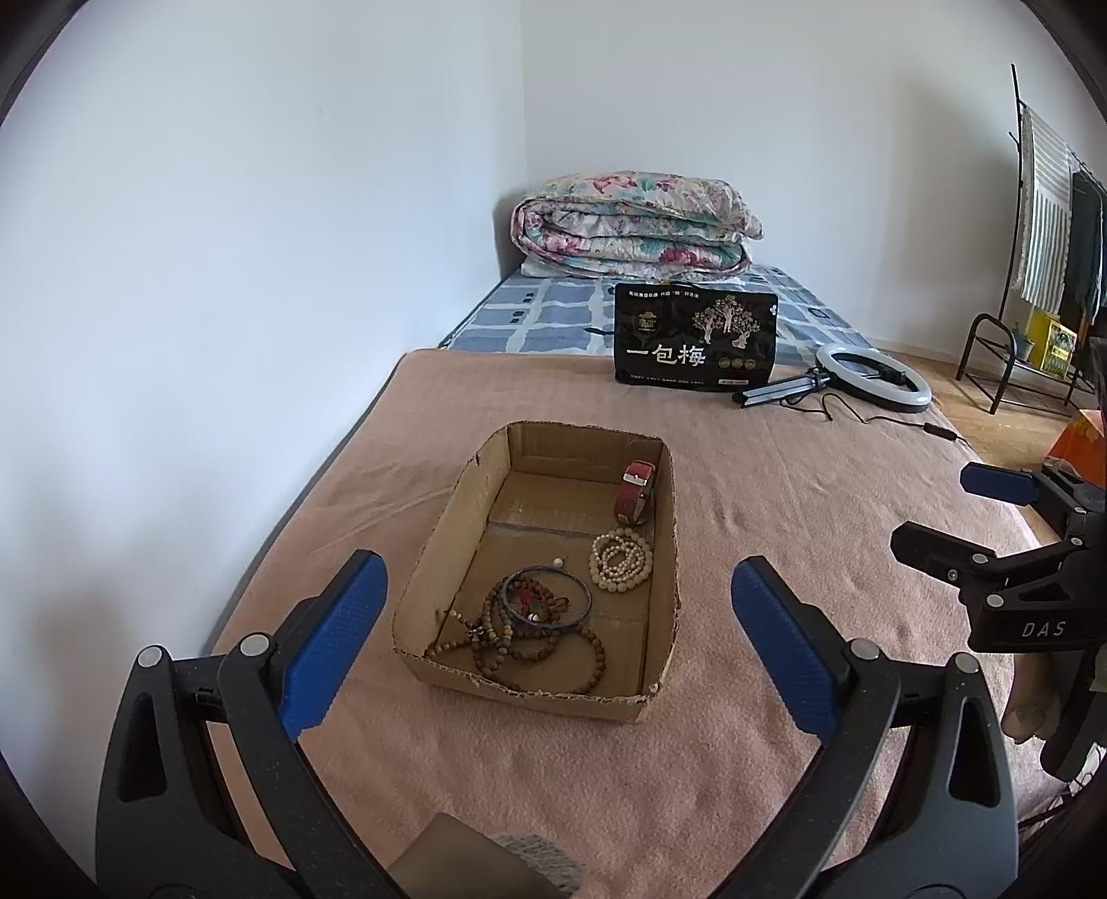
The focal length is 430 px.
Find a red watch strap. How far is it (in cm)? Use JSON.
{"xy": [634, 492], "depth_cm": 35.4}
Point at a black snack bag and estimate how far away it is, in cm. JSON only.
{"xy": [696, 337], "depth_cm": 56.9}
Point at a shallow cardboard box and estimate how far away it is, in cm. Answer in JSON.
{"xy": [432, 547], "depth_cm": 30.6}
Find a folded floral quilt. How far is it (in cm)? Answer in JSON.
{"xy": [634, 225], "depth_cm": 111.9}
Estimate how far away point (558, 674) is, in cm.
26.9
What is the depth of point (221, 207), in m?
0.27
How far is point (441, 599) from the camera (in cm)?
30.7
